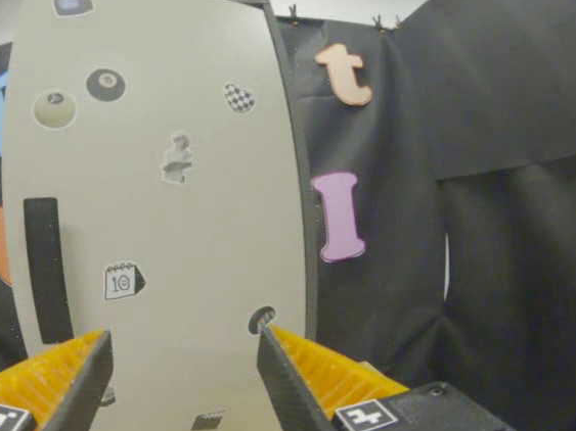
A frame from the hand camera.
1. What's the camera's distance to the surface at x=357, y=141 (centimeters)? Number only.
94.3
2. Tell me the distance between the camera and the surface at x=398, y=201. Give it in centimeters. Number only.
97.8
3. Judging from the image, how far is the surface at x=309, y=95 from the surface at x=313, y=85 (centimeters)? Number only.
4.3
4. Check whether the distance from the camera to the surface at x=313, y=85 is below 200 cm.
yes
